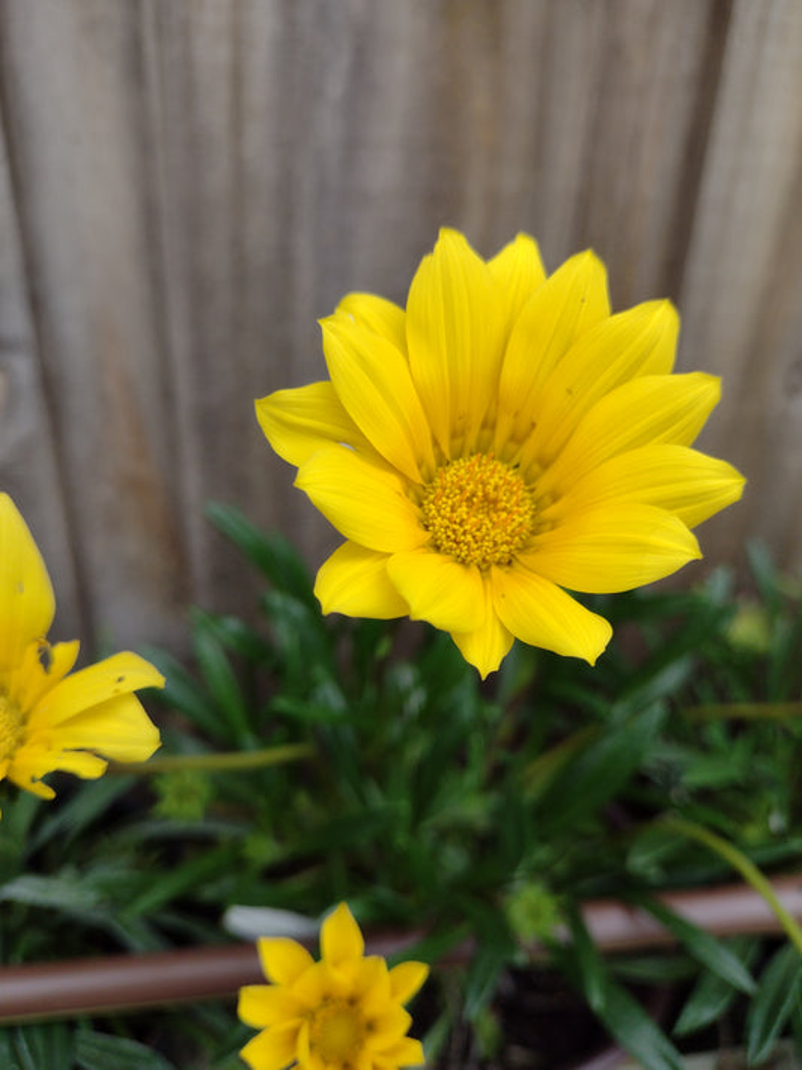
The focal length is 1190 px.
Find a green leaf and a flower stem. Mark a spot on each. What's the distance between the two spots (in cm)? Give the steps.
Green leaf: pixel (220, 679), depth ≈ 27.4 cm
Flower stem: pixel (215, 760), depth ≈ 22.2 cm
Difference across the image ≈ 1.1 cm
Depth difference = 27.4 - 22.2 = 5.2 cm
Total distance = sqrt(difference across the image^2 + depth difference^2) = sqrt(1.1^2 + 5.2^2) = 5.3 cm
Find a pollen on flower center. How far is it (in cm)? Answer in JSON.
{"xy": [477, 510], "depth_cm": 21.1}
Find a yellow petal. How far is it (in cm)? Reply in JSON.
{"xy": [455, 339], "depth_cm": 19.6}
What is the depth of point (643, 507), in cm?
18.6
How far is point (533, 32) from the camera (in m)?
0.239
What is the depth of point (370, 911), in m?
0.254
